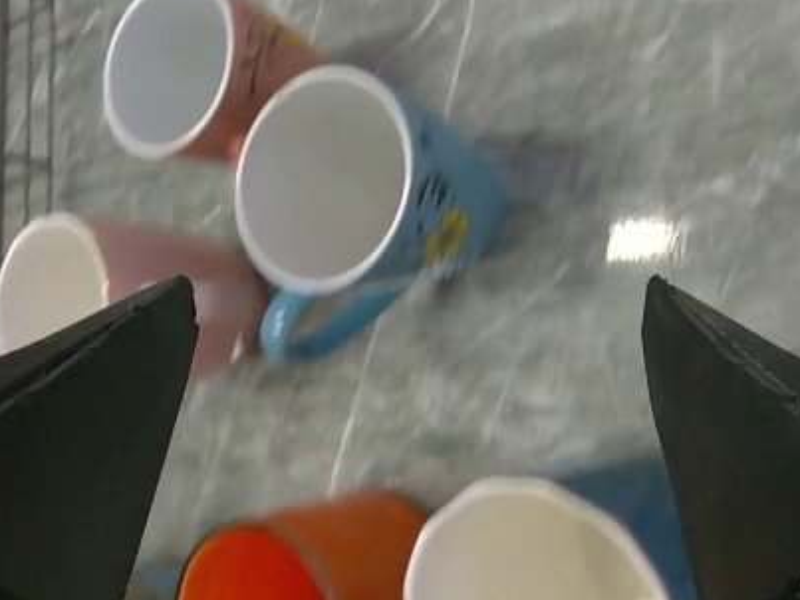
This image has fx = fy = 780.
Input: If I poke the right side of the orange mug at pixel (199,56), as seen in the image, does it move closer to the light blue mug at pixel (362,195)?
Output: No.
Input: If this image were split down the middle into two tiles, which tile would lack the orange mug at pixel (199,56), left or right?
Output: Right.
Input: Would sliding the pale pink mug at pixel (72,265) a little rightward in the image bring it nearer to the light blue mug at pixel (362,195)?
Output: Yes.
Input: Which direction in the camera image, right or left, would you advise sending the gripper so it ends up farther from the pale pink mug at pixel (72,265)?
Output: Right.
